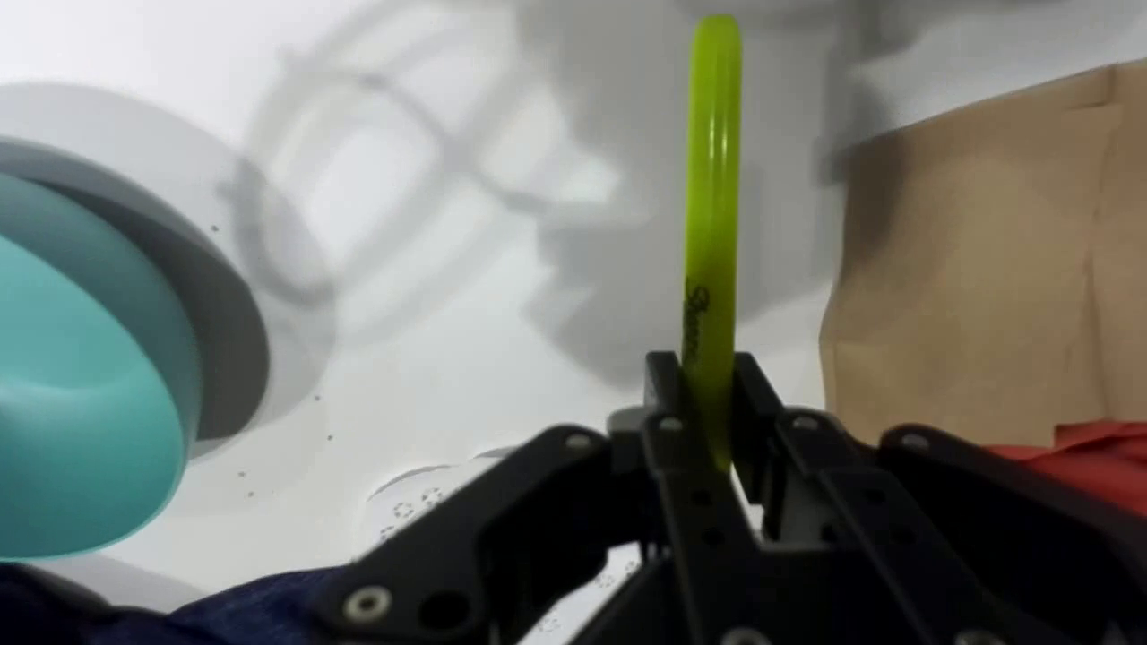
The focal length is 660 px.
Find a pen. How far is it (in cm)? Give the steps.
Location: (713, 180)
Opposite edges: (685, 243), (737, 244)
Apparent size = √((737 - 685)² + (244 - 243)²) = 52 px
True size ≈ 1.1 cm
Distance = focal length · true size / apparent size = 660 · 1.1 / 52 = 14.0 cm
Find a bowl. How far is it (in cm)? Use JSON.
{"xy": [81, 386], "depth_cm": 30.7}
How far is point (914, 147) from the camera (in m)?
0.281
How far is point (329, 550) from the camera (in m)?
0.393
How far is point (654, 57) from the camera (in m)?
0.251
